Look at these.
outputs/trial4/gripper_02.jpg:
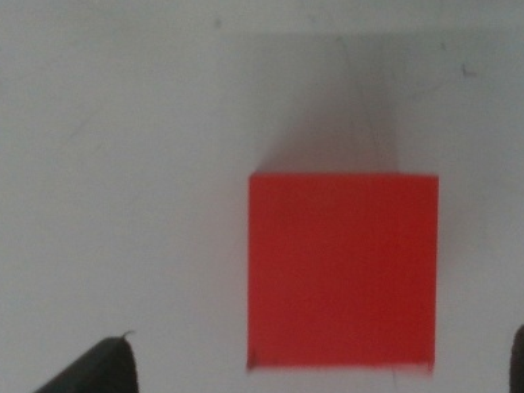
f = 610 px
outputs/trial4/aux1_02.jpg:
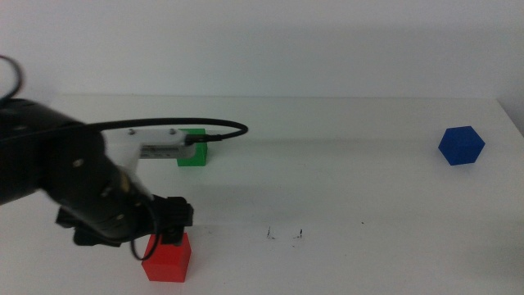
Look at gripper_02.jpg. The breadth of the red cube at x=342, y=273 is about 0.047 metres.
